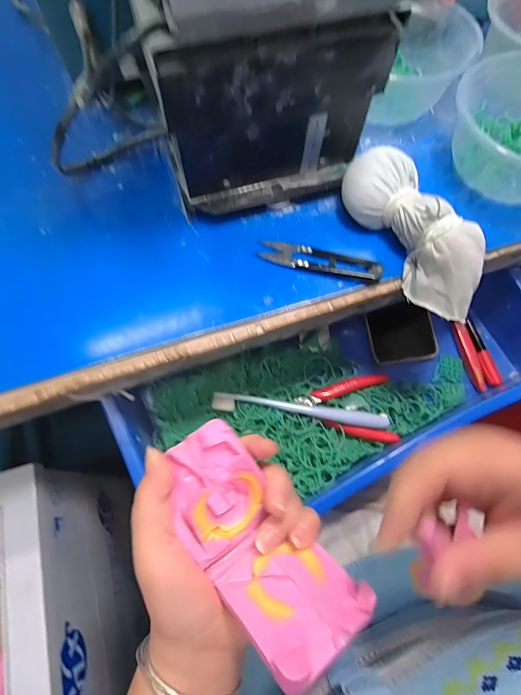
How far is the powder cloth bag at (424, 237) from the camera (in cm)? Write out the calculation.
Edge pixels: (346, 168), (474, 295)
Physical span across the line of sight ~ 14.1 cm
Apparent span = sqrt((474 - 346)**2 + (295 - 168)**2) = 180 px
Focal length ~ 360 px
Distance = focal length * physical span / apparent span = 360 * 14.1 / 180 = 28.2 cm
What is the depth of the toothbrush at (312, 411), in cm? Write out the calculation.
Edge pixels: (212, 400), (390, 422)
Physical span across the line of sight ~ 19.1 cm
Apparent span = sqrt((390 - 212)**2 + (422 - 400)**2) = 179 px
Distance = focal length * physical span / apparent span = 360 * 19.1 / 179 = 38.4 cm
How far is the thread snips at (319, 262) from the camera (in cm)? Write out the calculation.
Edge pixels: (256, 253), (381, 277)
Physical span across the line of sight ~ 10.4 cm
Apparent span = sqrt((381 - 256)**2 + (277 - 253)**2) = 127 px
Distance = focal length * physical span / apparent span = 360 * 10.4 / 127 = 29.5 cm
